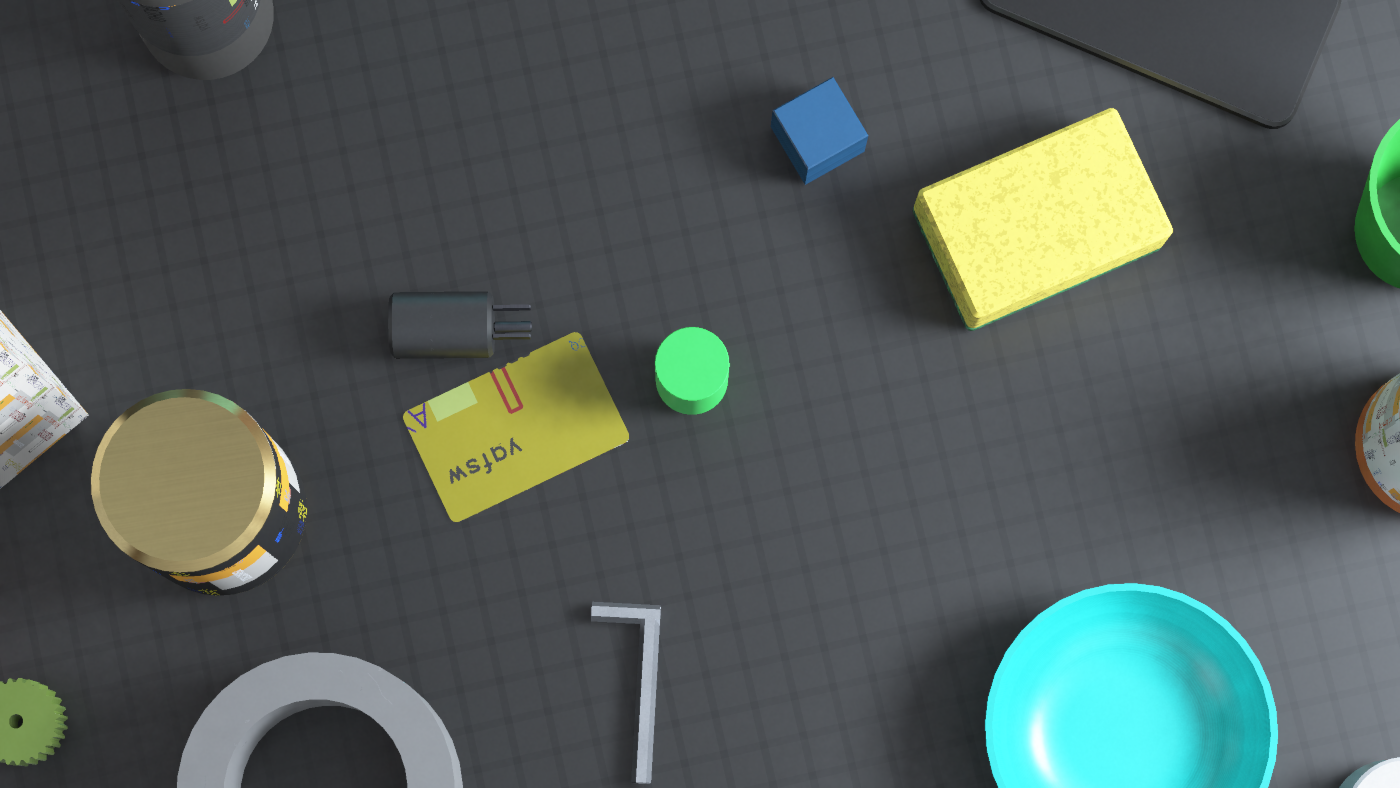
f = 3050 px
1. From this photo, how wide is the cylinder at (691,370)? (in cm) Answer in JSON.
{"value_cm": 3}
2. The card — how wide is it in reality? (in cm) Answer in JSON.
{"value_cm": 5}
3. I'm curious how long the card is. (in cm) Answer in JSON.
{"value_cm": 9}
